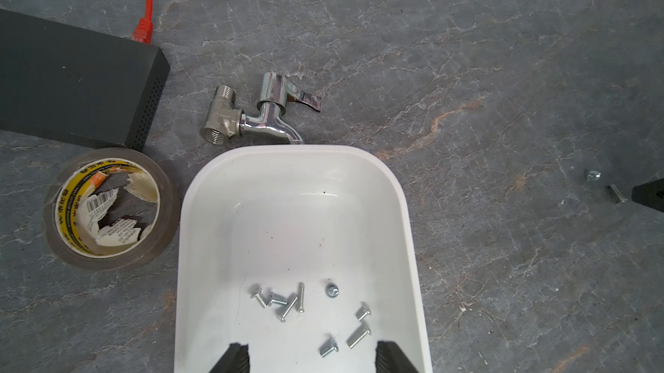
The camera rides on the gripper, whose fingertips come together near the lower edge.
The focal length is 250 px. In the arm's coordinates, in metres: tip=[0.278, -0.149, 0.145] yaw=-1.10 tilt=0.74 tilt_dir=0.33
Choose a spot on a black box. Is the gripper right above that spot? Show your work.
Black box: at (49, 80)
Spot straight below the gripper: (290, 318)
Gap right in the picture ≈ -0.216 m
Gap up in the picture ≈ 0.191 m
Picture right, in the arm's axes = (cos(yaw), sin(yaw)) = (cos(-1.10), sin(-1.10)) = (0.454, -0.891)
Picture up, in the arm's axes = (-sin(yaw), cos(yaw)) = (0.891, 0.454)
Move = gap right × picture right + gap up × picture up = -0.216 × (0.454, -0.891) + 0.191 × (0.891, 0.454) = (0.072, 0.279) m
New position = tip + move = (0.278, -0.149) + (0.072, 0.279) = (0.350, 0.130) m
Distance to move = √(0.072² + 0.279²) = 0.288 m
Lined up (within 0.02 m)? 0.288 ≥ 0.02, so no
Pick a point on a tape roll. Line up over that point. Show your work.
Tape roll: at (89, 168)
Spot straight below the gripper: (290, 318)
Gap right in the picture ≈ -0.175 m
Gap up in the picture ≈ 0.118 m
Picture right, in the arm's axes = (cos(yaw), sin(yaw)) = (cos(-1.10), sin(-1.10)) = (0.454, -0.891)
Picture up, in the arm's axes = (-sin(yaw), cos(yaw)) = (0.891, 0.454)
Move = gap right × picture right + gap up × picture up = -0.175 × (0.454, -0.891) + 0.118 × (0.891, 0.454) = (0.026, 0.209) m
New position = tip + move = (0.278, -0.149) + (0.026, 0.209) = (0.304, 0.060) m
Distance to move = √(0.026² + 0.209²) = 0.211 m
Lined up already (within 0.02 m)? 0.211 ≥ 0.02, so no
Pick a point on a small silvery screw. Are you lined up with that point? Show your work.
Small silvery screw: at (363, 330)
Spot straight below the gripper: (290, 318)
Gap right in the picture ≈ 0.064 m
Gap up in the picture ≈ -0.010 m
Picture right, in the arm's axes = (cos(yaw), sin(yaw)) = (cos(-1.10), sin(-1.10)) = (0.454, -0.891)
Picture up, in the arm's axes = (-sin(yaw), cos(yaw)) = (0.891, 0.454)
Move = gap right × picture right + gap up × picture up = 0.064 × (0.454, -0.891) + (-0.010) × (0.891, 0.454) = (0.020, -0.062) m
New position = tip + move = (0.278, -0.149) + (0.020, -0.062) = (0.298, -0.211) m
Distance to move = √(0.020² + (-0.062)²) = 0.065 m
Lined up (within 0.02 m)? 0.065 ≥ 0.02, so no
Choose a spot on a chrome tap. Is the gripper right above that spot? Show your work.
Chrome tap: at (229, 123)
Spot straight below the gripper: (290, 318)
Gap right in the picture ≈ -0.061 m
Gap up in the picture ≈ 0.165 m
Picture right, in the arm's axes = (cos(yaw), sin(yaw)) = (cos(-1.10), sin(-1.10)) = (0.454, -0.891)
Picture up, in the arm's axes = (-sin(yaw), cos(yaw)) = (0.891, 0.454)
Move = gap right × picture right + gap up × picture up = -0.061 × (0.454, -0.891) + 0.165 × (0.891, 0.454) = (0.119, 0.129) m
New position = tip + move = (0.278, -0.149) + (0.119, 0.129) = (0.397, -0.020) m
Distance to move = √(0.119² + 0.129²) = 0.176 m
Lined up (within 0.02 m)? 0.176 ≥ 0.02, so no
